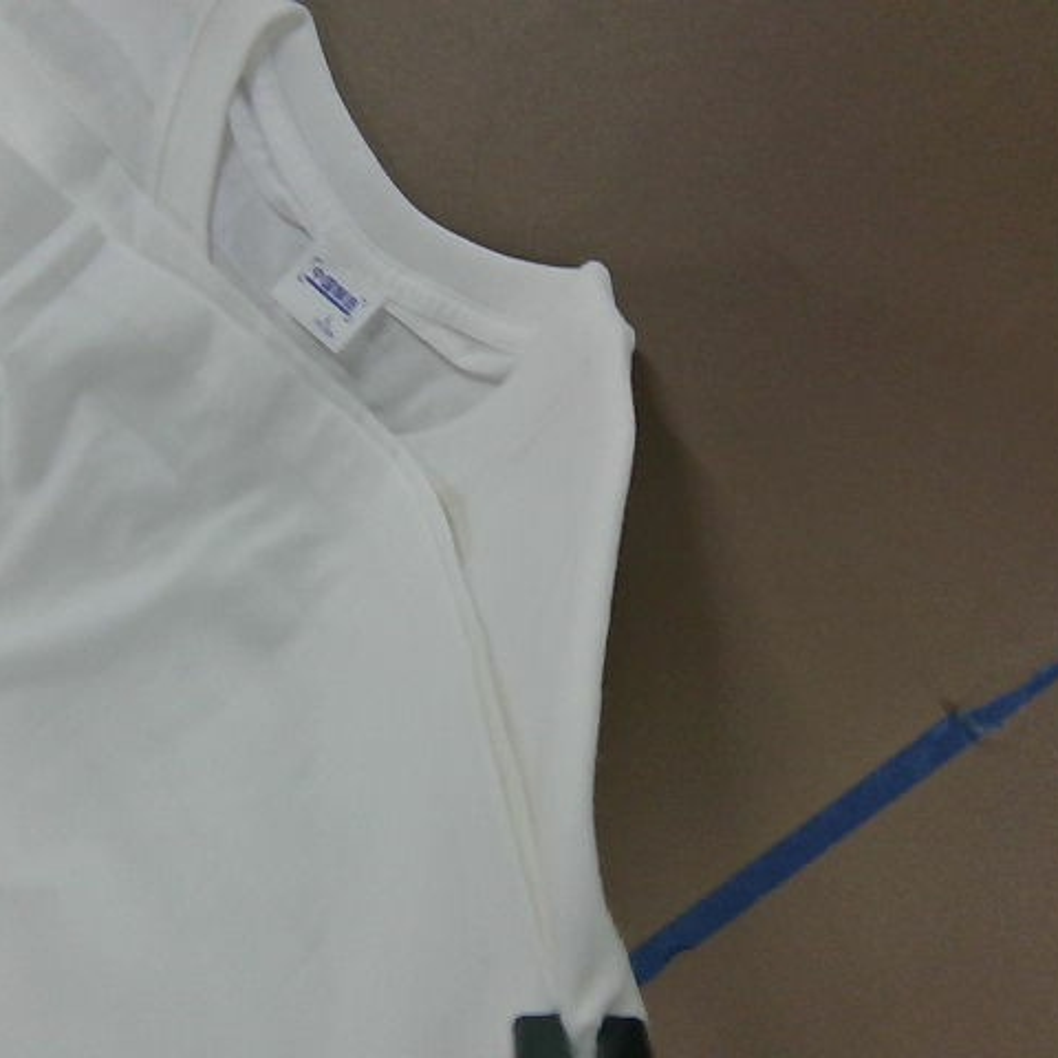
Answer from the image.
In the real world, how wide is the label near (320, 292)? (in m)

0.030 metres.

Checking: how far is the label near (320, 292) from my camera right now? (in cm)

32.7 centimetres.

